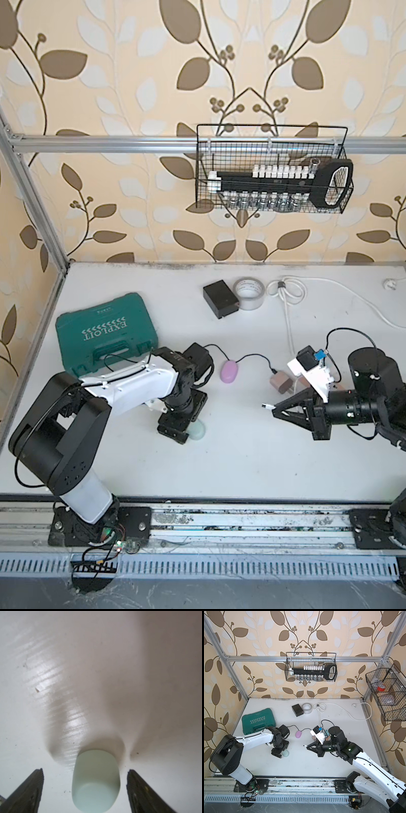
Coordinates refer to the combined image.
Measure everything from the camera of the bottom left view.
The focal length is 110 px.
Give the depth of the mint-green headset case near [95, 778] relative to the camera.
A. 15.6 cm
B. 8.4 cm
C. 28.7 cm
B.
